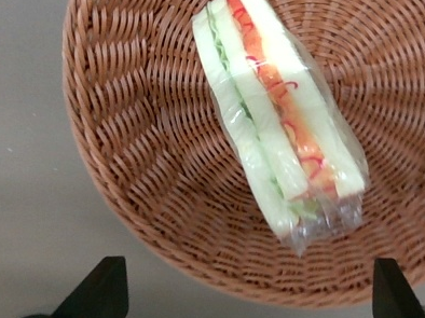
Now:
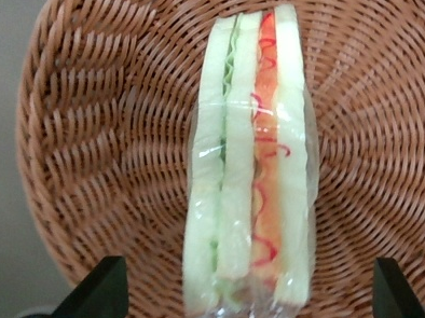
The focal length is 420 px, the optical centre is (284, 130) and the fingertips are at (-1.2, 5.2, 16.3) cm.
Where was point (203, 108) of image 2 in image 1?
[216, 88]
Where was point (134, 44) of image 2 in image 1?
[143, 74]
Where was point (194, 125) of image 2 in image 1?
[217, 106]
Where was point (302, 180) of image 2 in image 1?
[317, 99]
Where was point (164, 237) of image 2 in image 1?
[249, 213]
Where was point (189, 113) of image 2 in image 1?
[213, 103]
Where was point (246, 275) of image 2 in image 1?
[307, 188]
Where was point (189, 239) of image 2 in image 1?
[253, 186]
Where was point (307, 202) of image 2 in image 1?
[328, 112]
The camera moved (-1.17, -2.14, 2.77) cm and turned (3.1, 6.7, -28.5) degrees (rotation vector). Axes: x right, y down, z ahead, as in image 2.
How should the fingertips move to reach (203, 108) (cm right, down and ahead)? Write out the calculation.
Same point in image 1: (216, 88)
Lens distortion: small
With the camera's turn undone = (216, 88) rotated by (-3.1, -6.7, 28.5) degrees = (191, 69)
Parallax in y = 69 - 108 = -39 px
Pixels from centre = 69 - 130 = -61 px
Depth = (focal length * move down - pixels from centre * move ahead) / parallax = (420 * (-2.14) - (-61) * 2.77) / (-39) = (-898.8 - (-168.97)) / (-39) = -729.83 / (-39) = 18.7 cm
Right of the camera = (x - centre x) * depth / focal length = (203 - 284) * 18.7 / 420 = -3.6 cm
Down from the camera = (y - centre y) * depth / focal length = (108 - 130) * 18.7 / 420 = -1.0 cm
Offset = (right, down, depth) - fingertips = (-3.6, -1.0, 18.7) - (-1.2, 5.2, 16.3) = (-2.4, -6.2, 2.4) cm
Would closing now pinch that exact spot? no
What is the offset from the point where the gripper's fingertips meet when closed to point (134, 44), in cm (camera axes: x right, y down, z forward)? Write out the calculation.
Same point in image 1: (143, 74)
Lens distortion: small
With the camera's turn undone = (143, 74) rotated by (-3.1, -6.7, 28.5) degrees = (130, 20)
Parallax in y = 20 - 44 = -24 px
Pixels from centre = 20 - 130 = -110 px
Depth = (focal length * move down - pixels from centre * move ahead) / parallax = (420 * (-2.14) - (-110) * 2.77) / (-24) = (-898.8 - (-304.7)) / (-24) = -594.1 / (-24) = 24.8 cm
Right of the camera = (x - centre x) * depth / focal length = (134 - 284) * 24.8 / 420 = -8.9 cm
Down from the camera = (y - centre y) * depth / focal length = (44 - 130) * 24.8 / 420 = -5.1 cm
Offset = (right, down, depth) - fingertips = (-8.9, -5.1, 24.8) - (-1.2, 5.2, 16.3) = (-7.7, -10.3, 8.5) cm
Would closing now pinch that exact spot? no
